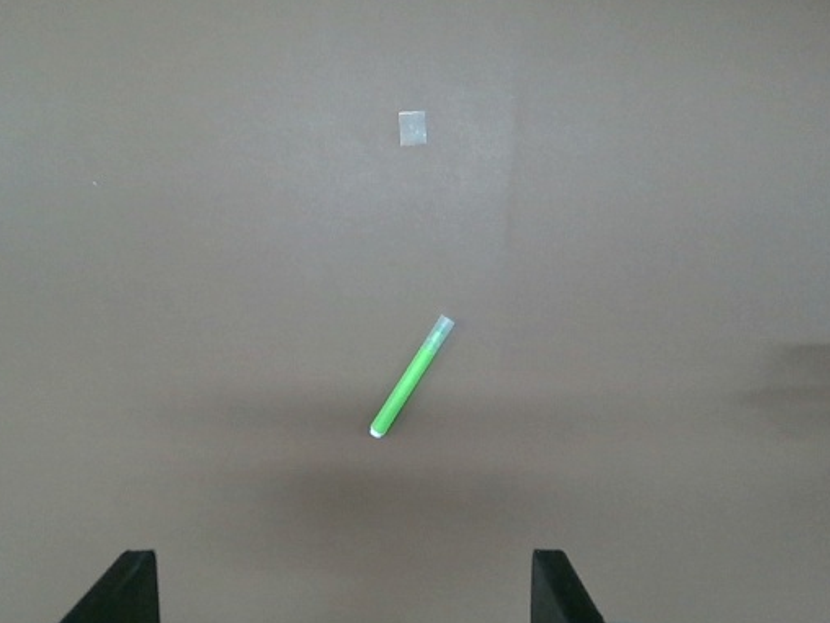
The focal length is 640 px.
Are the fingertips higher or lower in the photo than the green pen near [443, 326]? lower
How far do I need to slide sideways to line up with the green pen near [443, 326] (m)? right by 0.063
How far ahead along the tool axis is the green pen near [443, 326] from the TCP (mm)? 431
